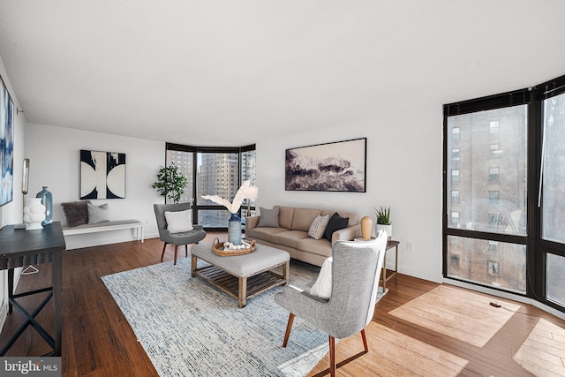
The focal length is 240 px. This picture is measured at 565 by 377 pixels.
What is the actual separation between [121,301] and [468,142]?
4.72 meters

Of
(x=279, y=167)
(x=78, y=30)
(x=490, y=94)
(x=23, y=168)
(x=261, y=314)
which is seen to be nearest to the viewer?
(x=78, y=30)

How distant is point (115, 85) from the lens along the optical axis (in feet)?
8.87

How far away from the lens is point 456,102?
320cm

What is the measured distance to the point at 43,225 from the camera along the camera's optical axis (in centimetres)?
237

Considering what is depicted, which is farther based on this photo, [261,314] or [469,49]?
[261,314]

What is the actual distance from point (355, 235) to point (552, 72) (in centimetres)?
273

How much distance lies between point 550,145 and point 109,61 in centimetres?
454

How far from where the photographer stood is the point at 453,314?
99.0 inches

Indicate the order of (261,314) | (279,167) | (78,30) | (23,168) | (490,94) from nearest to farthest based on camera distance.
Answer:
1. (78,30)
2. (261,314)
3. (490,94)
4. (23,168)
5. (279,167)

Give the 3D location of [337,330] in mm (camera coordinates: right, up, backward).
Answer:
(358, -923, -1558)

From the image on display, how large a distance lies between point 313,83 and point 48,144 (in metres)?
5.31

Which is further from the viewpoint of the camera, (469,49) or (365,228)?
(365,228)

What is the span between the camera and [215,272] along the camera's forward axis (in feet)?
11.2

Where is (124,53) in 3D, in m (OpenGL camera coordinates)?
(-1.35, 1.15, -2.05)

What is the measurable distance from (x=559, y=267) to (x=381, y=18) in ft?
10.3

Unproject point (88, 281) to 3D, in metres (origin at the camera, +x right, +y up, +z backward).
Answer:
(-2.64, -1.26, -3.27)

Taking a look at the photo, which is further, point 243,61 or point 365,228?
point 365,228

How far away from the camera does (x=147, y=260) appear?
4.16m

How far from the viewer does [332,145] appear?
4.52m

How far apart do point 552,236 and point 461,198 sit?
2.97 feet

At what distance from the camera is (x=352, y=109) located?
140 inches

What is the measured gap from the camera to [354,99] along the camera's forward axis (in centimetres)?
312
